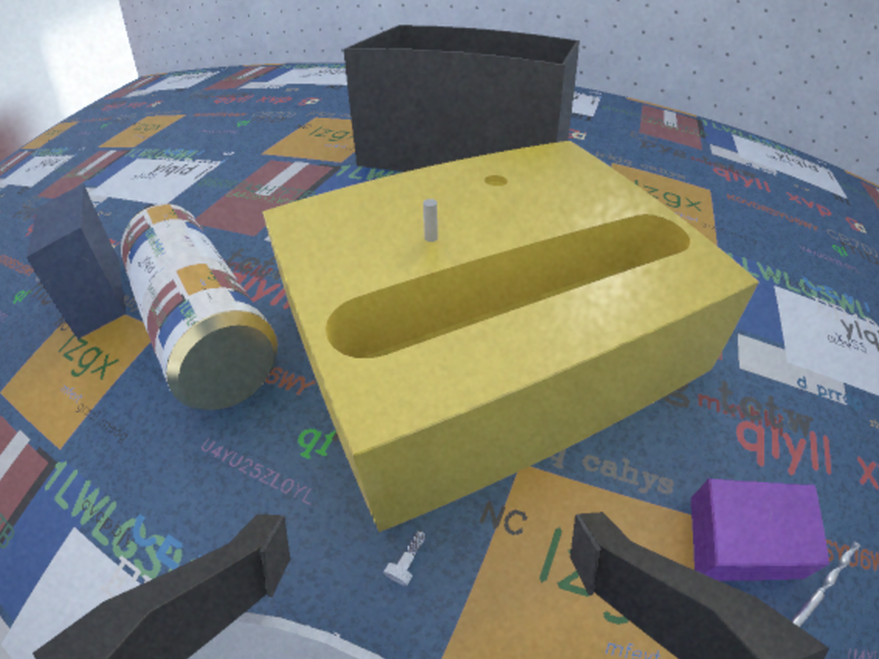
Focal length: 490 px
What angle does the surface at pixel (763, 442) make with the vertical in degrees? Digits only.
90
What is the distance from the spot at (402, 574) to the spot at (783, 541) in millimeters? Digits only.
144
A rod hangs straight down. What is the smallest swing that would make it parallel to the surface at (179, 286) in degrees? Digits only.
85
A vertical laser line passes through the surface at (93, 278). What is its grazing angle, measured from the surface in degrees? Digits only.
0
